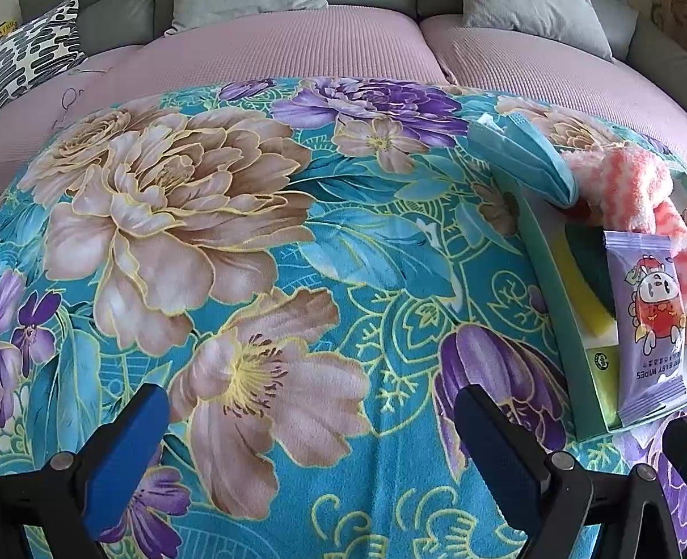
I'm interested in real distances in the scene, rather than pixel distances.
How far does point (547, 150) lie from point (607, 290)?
9.8cm

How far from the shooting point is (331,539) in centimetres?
13.3

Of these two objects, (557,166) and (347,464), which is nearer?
(347,464)

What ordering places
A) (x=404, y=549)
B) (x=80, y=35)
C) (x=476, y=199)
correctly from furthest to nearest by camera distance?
(x=80, y=35) > (x=476, y=199) > (x=404, y=549)

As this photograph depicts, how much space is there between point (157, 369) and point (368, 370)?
0.411 feet

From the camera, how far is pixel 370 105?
340mm

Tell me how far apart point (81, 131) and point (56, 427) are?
0.417 m

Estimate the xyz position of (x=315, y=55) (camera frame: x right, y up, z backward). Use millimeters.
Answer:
(-35, 338, -447)

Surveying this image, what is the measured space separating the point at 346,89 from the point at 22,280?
1.308 feet

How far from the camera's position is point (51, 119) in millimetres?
509

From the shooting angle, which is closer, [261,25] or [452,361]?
[452,361]

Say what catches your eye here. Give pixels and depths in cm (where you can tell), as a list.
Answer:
- blanket (253, 296): 21.1 cm
- tray (572, 353): 16.7 cm
- pink cover (311, 40): 48.4 cm
- patterned pillow (33, 46)

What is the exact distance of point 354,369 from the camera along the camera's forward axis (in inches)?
7.31

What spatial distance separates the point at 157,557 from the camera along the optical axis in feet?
0.391

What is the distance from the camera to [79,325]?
0.650ft

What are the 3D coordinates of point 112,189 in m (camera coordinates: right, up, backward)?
(-0.221, 0.090, -0.275)

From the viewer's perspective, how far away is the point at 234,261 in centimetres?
22.7

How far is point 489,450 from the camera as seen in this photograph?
84 mm
